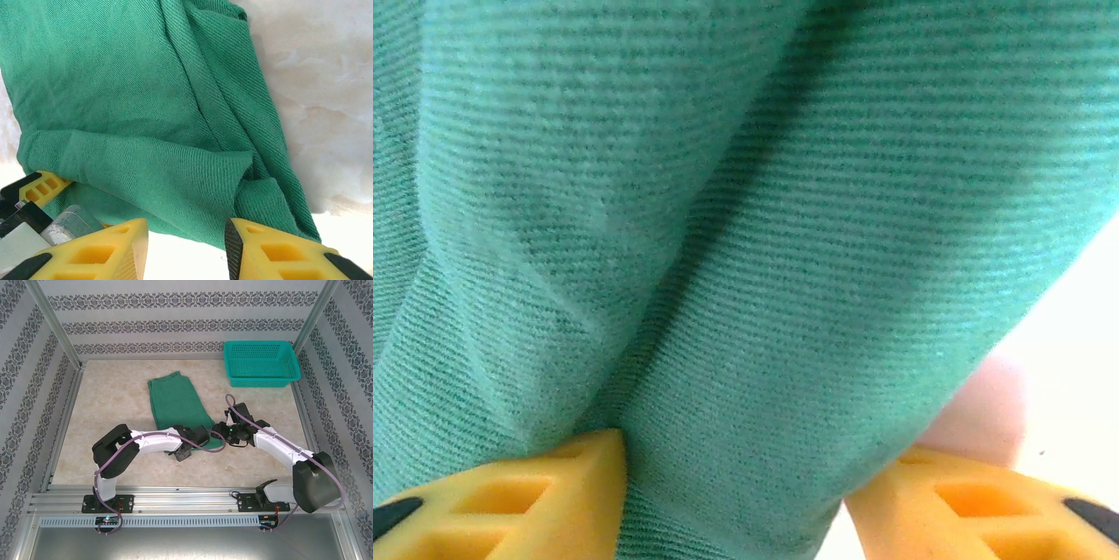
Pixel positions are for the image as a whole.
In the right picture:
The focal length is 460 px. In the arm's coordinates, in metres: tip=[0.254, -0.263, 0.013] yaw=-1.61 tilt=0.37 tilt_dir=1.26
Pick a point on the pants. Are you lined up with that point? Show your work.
Pants: at (746, 233)
Going straight down, the gripper lands at: (742, 451)
Offset right in the picture ~ 0.006 m
Offset up in the picture ~ 0.050 m
Picture right, in the arm's axes = (cos(yaw), sin(yaw)) = (cos(-1.61), sin(-1.61)) = (-0.039, -0.999)
Picture up, in the arm's axes = (-sin(yaw), cos(yaw)) = (0.999, -0.039)
Move = offset right * picture right + offset up * picture up = 0.006 * (-0.039, -0.999) + 0.050 * (0.999, -0.039) = (0.050, -0.008) m
Goal = tip + move = (0.254, -0.263) + (0.050, -0.008) = (0.304, -0.271) m
Distance to move = sqrt(0.050**2 + (-0.008)**2) = 0.051 m
Lined up (within 0.02 m)? 0.051 >= 0.02, so no
